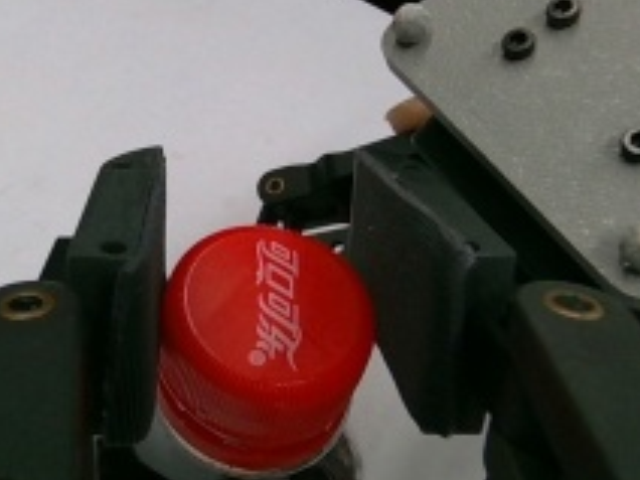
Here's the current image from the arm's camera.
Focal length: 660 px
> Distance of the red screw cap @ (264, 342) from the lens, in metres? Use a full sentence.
In this image, the depth of the red screw cap @ (264, 342) is roughly 0.092 metres.
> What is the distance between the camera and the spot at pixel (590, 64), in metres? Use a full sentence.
The distance from the camera to the spot at pixel (590, 64) is 0.121 metres.
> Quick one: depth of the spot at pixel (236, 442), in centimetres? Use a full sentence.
In camera coordinates, the spot at pixel (236, 442) has a depth of 9.4 centimetres.
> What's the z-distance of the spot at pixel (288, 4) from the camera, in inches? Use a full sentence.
The spot at pixel (288, 4) appears at a camera distance of 19.1 inches.
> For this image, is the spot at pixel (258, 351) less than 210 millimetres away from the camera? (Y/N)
Y.
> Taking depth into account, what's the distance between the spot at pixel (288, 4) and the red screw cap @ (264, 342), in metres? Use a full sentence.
Taking depth into account, the spot at pixel (288, 4) and the red screw cap @ (264, 342) are 0.437 metres apart.
